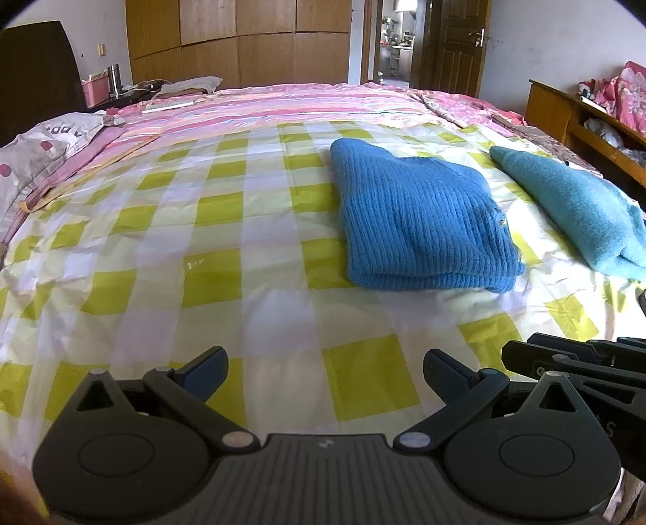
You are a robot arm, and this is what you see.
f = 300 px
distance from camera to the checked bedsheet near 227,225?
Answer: 303 mm
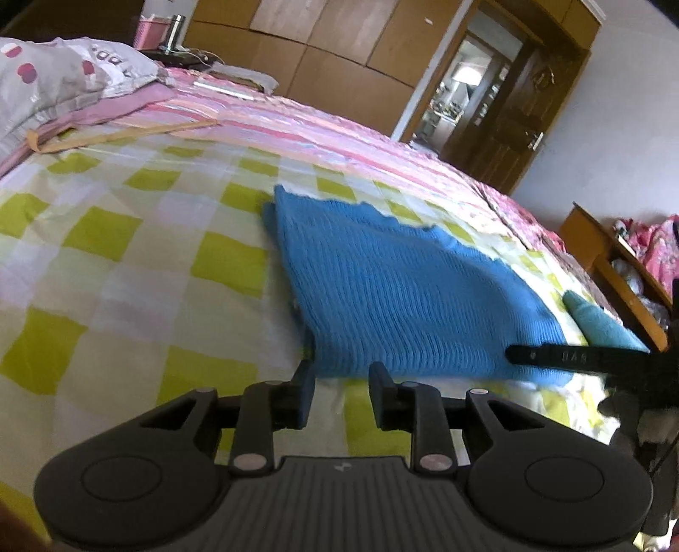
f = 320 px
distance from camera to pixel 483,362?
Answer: 238 mm
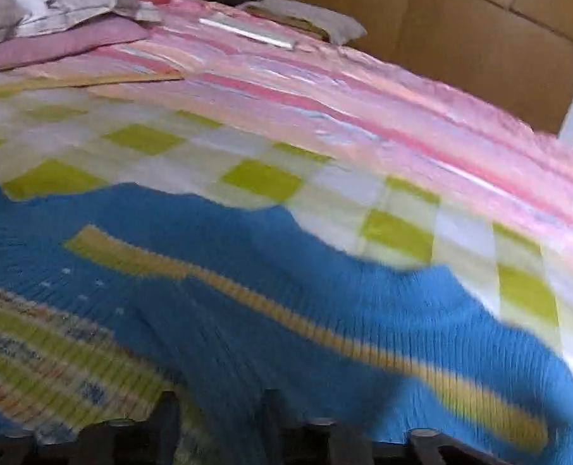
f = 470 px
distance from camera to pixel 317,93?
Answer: 667 mm
